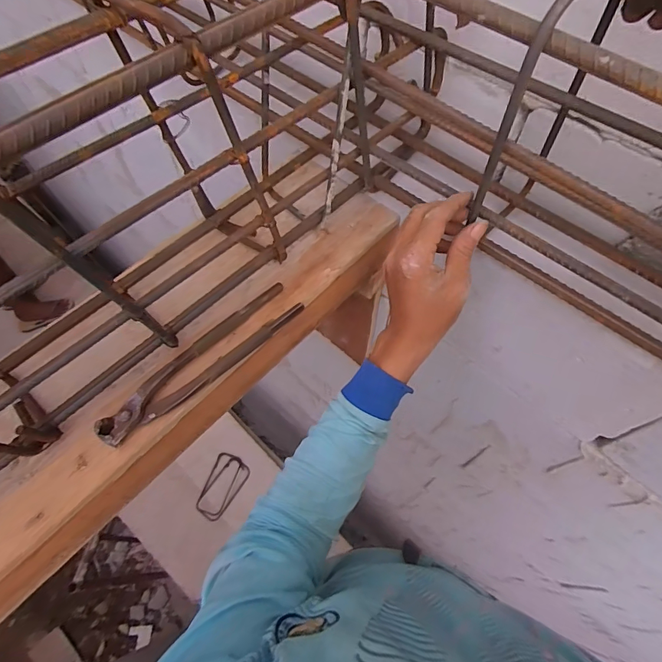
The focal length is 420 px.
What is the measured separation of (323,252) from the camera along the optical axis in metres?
0.485

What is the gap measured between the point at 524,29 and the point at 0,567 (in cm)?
52.6

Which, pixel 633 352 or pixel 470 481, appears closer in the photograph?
pixel 633 352

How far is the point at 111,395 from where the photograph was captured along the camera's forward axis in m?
0.397

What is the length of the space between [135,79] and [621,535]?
824 millimetres

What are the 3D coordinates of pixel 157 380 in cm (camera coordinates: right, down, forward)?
(-16.3, 4.7, 39.4)

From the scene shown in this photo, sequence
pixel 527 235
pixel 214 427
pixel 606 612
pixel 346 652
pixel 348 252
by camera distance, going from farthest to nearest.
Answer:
1. pixel 214 427
2. pixel 606 612
3. pixel 348 252
4. pixel 527 235
5. pixel 346 652

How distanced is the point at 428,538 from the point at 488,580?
567 millimetres

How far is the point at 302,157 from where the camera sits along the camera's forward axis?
518 millimetres

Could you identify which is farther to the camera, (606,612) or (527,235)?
(606,612)

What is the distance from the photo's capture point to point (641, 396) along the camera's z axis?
0.430 meters

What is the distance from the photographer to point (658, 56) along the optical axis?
1.159 feet

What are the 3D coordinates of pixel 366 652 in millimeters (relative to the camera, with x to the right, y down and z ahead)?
(21, 190, 249)

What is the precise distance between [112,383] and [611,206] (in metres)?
0.438

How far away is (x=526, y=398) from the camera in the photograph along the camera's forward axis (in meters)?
0.573

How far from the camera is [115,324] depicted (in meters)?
0.341

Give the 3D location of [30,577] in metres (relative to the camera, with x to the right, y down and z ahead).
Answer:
(-0.259, 0.213, 0.364)

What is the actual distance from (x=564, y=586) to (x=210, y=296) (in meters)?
1.074

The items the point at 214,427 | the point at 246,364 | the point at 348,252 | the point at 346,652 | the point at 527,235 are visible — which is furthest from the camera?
the point at 214,427

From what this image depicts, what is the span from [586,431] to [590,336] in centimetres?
17.4

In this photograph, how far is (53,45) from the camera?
0.268 meters

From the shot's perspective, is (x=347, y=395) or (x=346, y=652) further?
(x=347, y=395)

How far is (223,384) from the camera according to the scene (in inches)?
16.74
